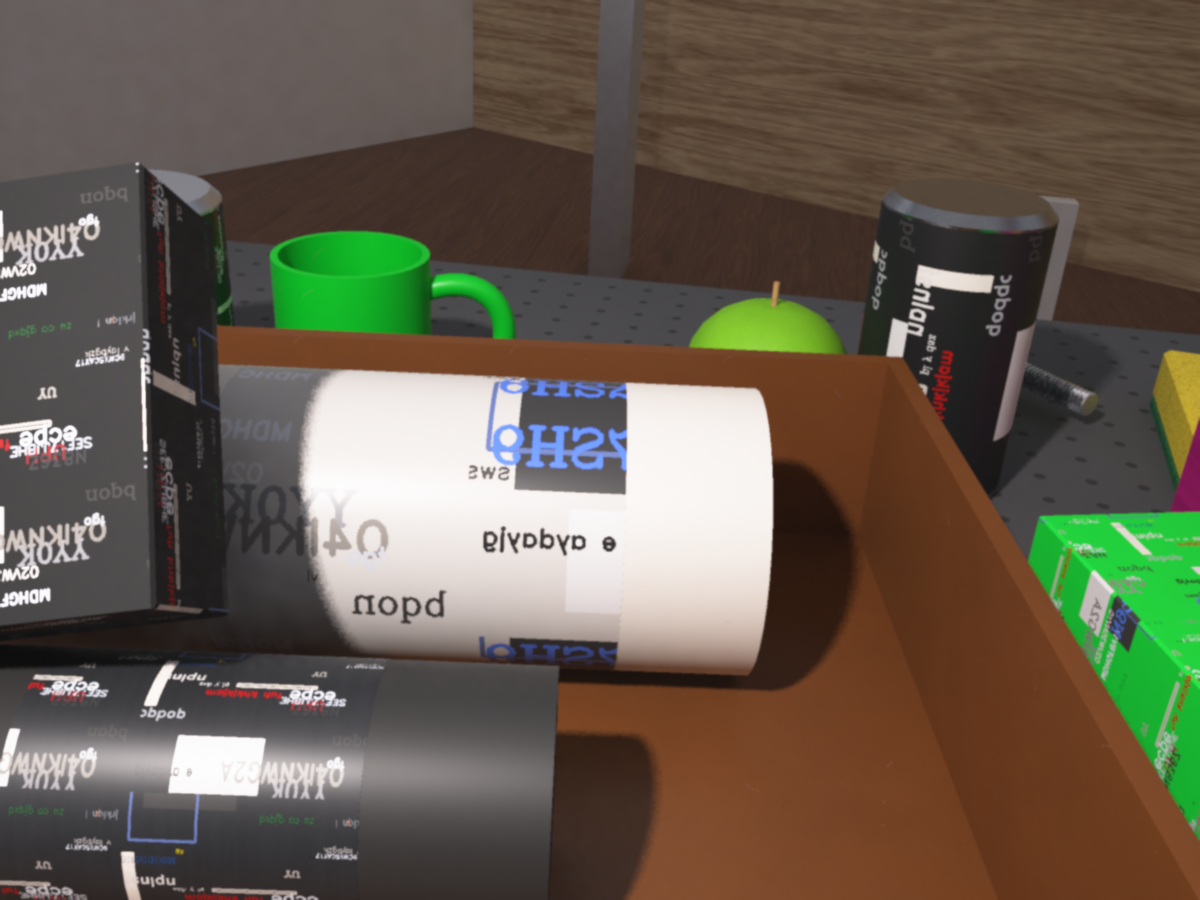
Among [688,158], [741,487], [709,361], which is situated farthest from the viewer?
[688,158]

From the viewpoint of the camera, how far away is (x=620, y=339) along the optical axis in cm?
62.8

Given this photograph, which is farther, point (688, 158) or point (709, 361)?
point (688, 158)

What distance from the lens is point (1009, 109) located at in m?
3.060

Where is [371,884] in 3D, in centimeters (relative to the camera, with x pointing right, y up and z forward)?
(-4.8, -9.1, 24.3)

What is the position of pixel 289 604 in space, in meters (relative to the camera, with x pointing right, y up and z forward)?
(-0.085, -0.042, 0.318)

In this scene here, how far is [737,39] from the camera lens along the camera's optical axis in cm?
349.4

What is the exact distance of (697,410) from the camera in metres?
0.332

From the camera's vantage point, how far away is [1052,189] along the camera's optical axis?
3057 millimetres

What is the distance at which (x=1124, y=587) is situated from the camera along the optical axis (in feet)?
1.031

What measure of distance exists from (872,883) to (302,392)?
0.662ft

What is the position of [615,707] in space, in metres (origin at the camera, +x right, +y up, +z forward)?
(0.005, -0.077, 0.347)

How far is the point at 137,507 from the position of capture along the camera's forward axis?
237 millimetres

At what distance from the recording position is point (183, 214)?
270mm

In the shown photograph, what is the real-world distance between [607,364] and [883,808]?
17.8 cm

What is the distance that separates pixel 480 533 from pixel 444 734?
0.246 ft

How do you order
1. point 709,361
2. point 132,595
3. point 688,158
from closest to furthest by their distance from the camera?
point 132,595
point 709,361
point 688,158

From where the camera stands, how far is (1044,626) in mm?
270

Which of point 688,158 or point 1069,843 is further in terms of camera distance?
point 688,158

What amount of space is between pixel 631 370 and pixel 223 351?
0.146 m

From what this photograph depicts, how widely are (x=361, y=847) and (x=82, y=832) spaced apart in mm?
58

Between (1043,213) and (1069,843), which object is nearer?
(1069,843)

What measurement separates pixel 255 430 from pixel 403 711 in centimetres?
10.5
